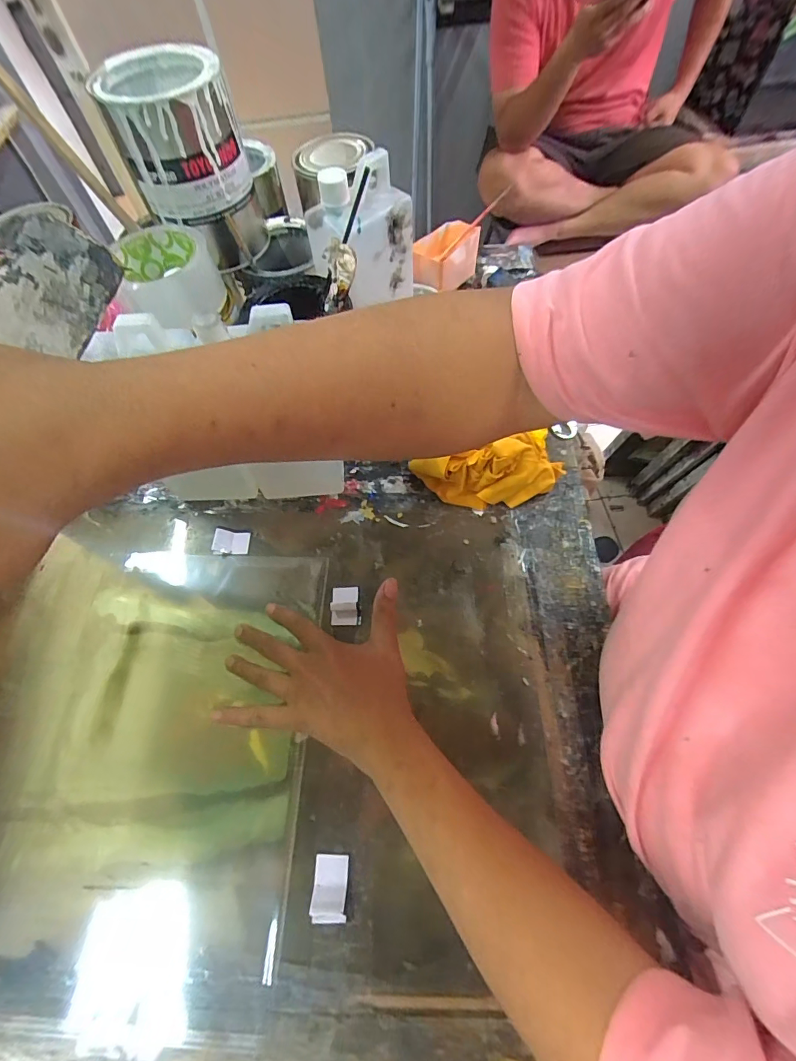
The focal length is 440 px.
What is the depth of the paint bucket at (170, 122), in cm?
39.5
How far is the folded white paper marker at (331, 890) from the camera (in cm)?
34.9
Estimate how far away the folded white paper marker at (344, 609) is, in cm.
45.3
